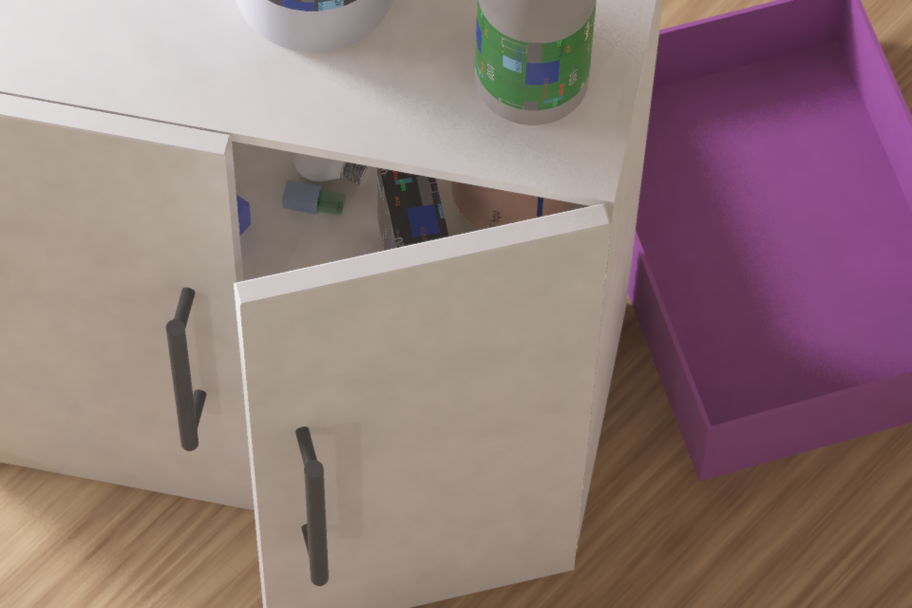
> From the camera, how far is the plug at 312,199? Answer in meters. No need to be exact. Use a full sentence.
Seen from the camera, the plug at 312,199 lies at a depth of 2.0 metres.
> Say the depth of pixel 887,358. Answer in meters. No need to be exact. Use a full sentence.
The estimated depth of pixel 887,358 from the camera is 2.2 metres.
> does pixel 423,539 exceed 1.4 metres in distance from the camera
yes
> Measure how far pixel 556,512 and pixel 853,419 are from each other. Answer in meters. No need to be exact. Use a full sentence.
Pixel 556,512 and pixel 853,419 are 0.2 metres apart.
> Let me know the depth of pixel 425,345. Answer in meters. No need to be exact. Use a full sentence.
The distance between the camera and pixel 425,345 comes out to 1.8 metres.
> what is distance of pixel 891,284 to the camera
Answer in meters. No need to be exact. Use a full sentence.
Pixel 891,284 appears at a camera distance of 2.3 metres.
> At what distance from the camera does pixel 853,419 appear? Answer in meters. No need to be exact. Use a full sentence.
Seen from the camera, pixel 853,419 lies at a depth of 2.2 metres.
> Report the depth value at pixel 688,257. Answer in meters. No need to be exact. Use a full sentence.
Pixel 688,257 sits 2.3 metres from the camera.
